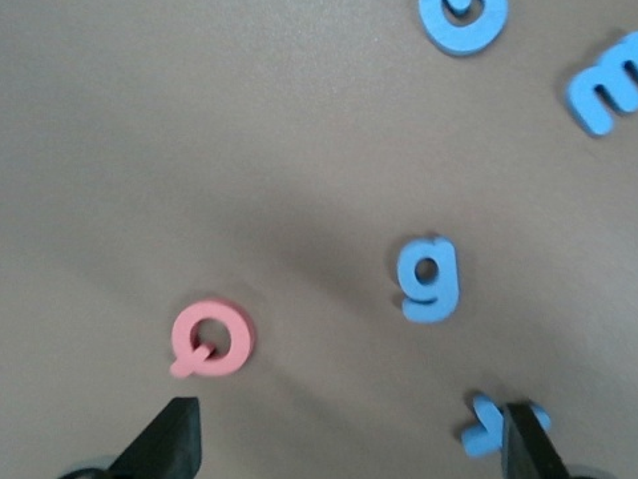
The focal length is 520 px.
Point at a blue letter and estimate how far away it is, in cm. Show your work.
Pixel: (636, 59)
Opposite edges: (599, 61), (637, 109)
Size in the image = √((637 - 599)² + (109 - 61)²) = 61 px
Actual size ≈ 2.4 cm
Distance from the camera = focal length × actual size / size in the image = 520 × 2.4 / 61 = 20.5 cm
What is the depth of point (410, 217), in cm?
21.1
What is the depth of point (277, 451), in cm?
22.7
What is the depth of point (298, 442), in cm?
22.7
